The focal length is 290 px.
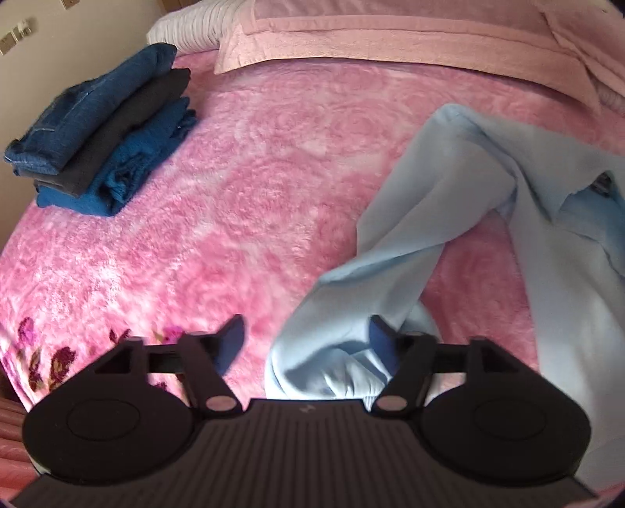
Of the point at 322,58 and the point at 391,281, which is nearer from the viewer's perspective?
the point at 391,281

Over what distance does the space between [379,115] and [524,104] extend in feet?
0.887

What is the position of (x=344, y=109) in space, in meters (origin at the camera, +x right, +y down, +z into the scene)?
(0.056, -0.203, 0.381)

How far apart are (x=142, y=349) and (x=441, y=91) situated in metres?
0.485

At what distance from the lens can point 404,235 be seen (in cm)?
21.5

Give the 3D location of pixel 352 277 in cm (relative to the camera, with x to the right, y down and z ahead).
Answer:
(3.5, 1.9, 21.3)

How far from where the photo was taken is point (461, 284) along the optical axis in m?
0.223

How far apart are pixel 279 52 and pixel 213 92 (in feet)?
0.473

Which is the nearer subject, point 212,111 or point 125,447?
point 125,447

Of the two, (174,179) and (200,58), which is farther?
(200,58)

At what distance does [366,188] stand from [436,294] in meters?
0.135

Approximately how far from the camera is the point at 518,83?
361mm

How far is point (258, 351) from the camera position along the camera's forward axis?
0.717ft

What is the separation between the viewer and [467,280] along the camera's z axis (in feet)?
0.733

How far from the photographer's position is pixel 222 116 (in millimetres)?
420

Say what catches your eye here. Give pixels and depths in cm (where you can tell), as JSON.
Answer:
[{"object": "light blue sweatshirt", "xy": [410, 218]}, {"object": "white ribbed pillow", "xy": [184, 31], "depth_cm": 53.5}, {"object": "pale pink towelling pillow cover", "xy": [371, 38], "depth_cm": 39.1}, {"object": "pink bed blanket", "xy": [241, 187], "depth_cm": 32.3}, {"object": "fluffy pink plush blanket", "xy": [253, 164], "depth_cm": 34.4}, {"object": "cream wall", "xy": [59, 35]}]

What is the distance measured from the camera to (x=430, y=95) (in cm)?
37.1

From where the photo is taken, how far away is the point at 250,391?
201 millimetres
